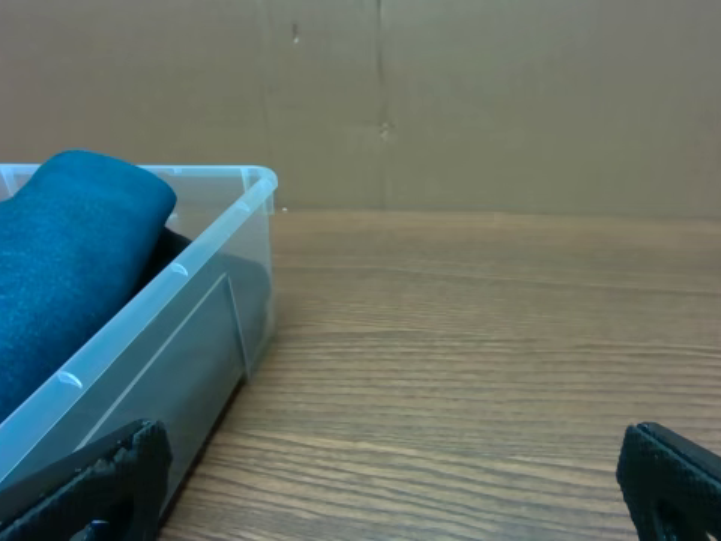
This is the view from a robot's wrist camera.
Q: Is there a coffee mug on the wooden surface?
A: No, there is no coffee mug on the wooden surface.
Q: The spot at pixel <509, 427> and the bin at <203, 314>: distance in m?
A: 0.205
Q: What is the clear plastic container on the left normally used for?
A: It is normally used for storing and carrying things.
Q: Going by depth from the camera, is the spot at pixel <39, 62> the nearer one relative to the spot at pixel <717, 417>?
A: No.
Q: How far back from the lens is the spot at pixel <502, 238> in m?
A: 0.547
Q: How much further away from here is the bin at <203, 314> than the spot at pixel <63, 335> in m?
A: 0.048
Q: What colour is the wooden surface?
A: Brown
